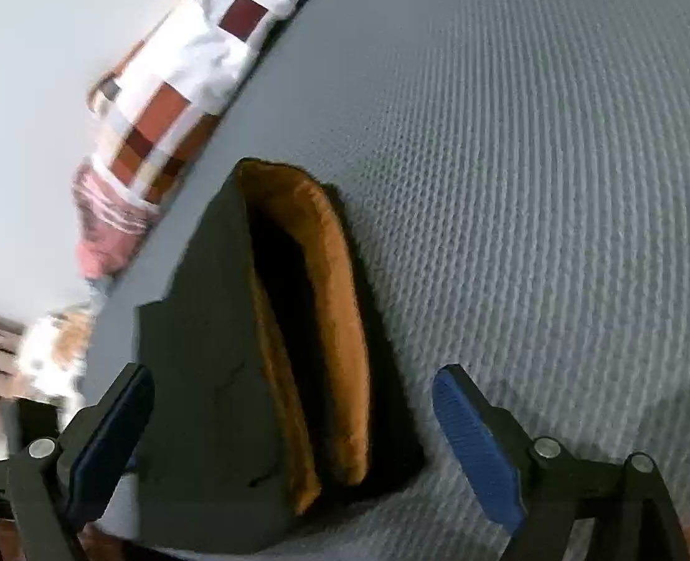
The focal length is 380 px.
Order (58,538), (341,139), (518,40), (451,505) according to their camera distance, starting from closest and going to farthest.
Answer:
(58,538) < (451,505) < (518,40) < (341,139)

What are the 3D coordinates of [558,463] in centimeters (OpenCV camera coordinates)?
(4.9, 4.1, 7.0)

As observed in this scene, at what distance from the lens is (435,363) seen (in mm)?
153

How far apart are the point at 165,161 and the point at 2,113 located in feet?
1.427

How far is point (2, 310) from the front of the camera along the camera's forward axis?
3.044ft

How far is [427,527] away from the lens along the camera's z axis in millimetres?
128

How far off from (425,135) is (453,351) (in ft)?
0.363

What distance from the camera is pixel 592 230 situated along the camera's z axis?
0.383 feet

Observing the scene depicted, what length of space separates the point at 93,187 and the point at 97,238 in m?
0.111

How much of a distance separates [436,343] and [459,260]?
0.036 m

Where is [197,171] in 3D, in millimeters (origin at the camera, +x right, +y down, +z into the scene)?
(-193, -144, 465)

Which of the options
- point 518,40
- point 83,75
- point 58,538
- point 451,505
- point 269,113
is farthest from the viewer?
point 83,75

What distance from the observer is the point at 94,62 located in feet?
1.536

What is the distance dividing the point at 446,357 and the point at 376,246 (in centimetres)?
7.0

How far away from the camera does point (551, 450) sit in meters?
0.074

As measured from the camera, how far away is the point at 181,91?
0.411 m

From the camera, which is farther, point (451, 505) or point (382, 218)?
point (382, 218)

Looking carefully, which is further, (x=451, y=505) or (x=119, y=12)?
(x=119, y=12)

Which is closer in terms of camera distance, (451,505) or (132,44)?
(451,505)

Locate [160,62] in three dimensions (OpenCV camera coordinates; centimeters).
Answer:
(-23.2, -28.4, 39.7)

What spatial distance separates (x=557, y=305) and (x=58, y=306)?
1310mm

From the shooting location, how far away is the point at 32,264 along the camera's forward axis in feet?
2.646

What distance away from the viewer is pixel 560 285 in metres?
0.122
